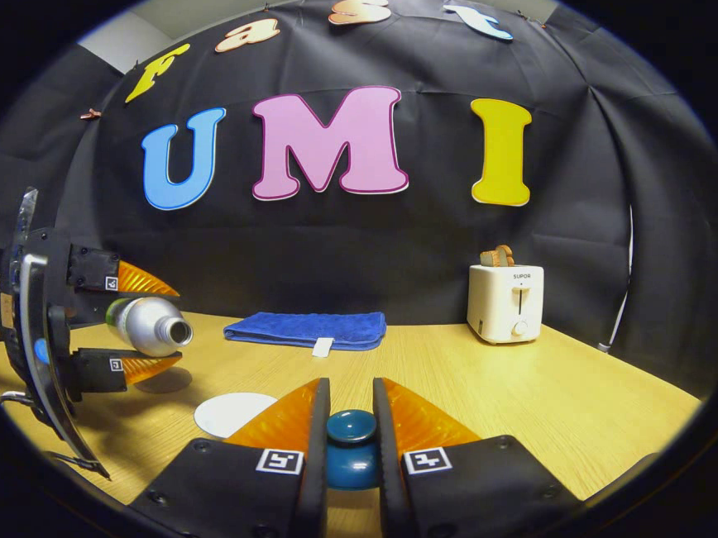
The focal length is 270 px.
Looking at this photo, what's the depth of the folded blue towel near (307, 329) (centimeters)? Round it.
The folded blue towel near (307, 329) sits about 56 cm away.
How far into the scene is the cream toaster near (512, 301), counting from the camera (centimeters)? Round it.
Its depth is about 41 cm.
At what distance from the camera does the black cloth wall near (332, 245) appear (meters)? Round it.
Maybe 0.63 m.
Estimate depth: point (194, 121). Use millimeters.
Somewhere near 533 mm.
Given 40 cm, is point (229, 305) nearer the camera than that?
no
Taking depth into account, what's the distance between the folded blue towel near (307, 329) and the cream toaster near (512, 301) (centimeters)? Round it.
The distance is about 42 cm.
